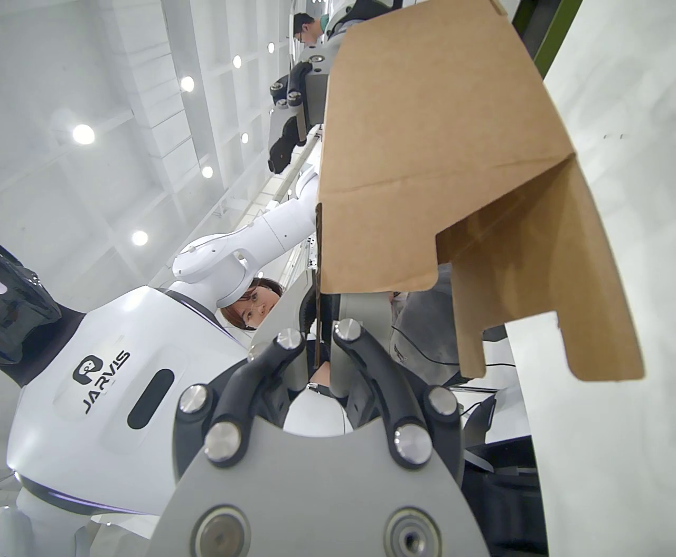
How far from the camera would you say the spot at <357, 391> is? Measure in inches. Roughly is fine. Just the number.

3

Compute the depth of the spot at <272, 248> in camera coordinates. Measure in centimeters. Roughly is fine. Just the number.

50

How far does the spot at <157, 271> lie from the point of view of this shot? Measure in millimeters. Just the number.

4225

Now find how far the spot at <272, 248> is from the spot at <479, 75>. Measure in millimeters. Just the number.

448

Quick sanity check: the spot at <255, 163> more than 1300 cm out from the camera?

no

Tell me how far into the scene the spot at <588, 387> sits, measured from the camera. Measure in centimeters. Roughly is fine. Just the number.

22

